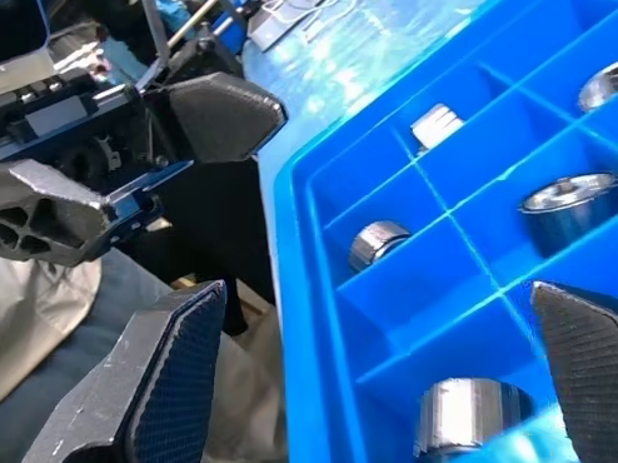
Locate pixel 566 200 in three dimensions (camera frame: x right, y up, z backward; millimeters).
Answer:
(86, 10, -161)

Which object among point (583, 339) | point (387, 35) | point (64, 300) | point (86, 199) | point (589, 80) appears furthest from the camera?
point (64, 300)

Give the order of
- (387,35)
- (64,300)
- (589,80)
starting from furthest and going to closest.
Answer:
(64,300), (387,35), (589,80)

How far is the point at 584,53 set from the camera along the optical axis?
201 millimetres

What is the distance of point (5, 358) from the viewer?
565mm

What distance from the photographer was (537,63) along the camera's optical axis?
241mm

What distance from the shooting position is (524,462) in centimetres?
9.1

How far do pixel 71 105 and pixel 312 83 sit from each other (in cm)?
46.5

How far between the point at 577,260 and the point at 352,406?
0.08m

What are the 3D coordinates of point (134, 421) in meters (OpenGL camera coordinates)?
(-0.022, -0.024, -0.062)

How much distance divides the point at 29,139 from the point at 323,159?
143 mm

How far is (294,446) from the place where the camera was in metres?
0.13

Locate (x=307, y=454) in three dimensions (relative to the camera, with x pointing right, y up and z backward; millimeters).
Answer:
(0, -58, -124)

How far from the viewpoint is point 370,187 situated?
0.868ft

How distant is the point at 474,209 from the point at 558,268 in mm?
49

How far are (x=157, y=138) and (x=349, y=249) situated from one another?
10.0 cm

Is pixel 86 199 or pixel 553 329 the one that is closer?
pixel 553 329

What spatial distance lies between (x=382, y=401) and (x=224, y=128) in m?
0.11

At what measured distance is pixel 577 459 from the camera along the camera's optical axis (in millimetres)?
85

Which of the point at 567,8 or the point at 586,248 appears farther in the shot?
the point at 567,8

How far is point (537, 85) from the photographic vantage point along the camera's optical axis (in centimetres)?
20.7

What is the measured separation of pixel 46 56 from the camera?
18.1 centimetres

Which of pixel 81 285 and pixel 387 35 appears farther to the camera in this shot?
pixel 81 285
